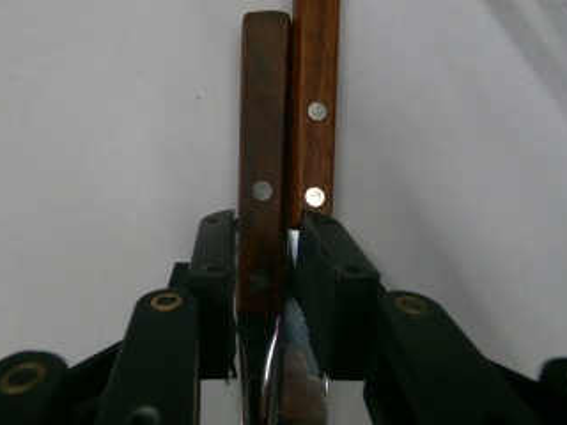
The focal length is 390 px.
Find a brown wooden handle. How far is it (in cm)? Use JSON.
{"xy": [266, 27], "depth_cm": 12.0}
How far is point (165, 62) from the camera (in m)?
0.13
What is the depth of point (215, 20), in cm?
13.6
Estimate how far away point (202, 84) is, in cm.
13.2
